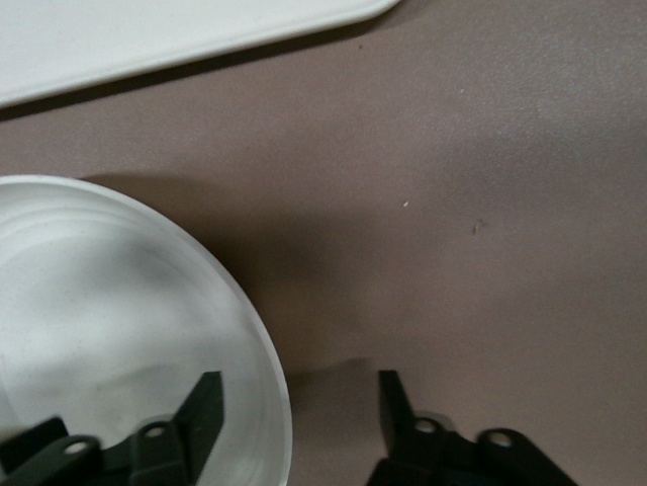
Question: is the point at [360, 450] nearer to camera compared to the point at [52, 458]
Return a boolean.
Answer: false

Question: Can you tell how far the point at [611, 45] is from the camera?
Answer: 0.139 metres

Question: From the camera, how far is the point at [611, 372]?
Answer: 0.160 metres

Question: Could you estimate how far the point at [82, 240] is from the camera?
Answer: 0.171 metres

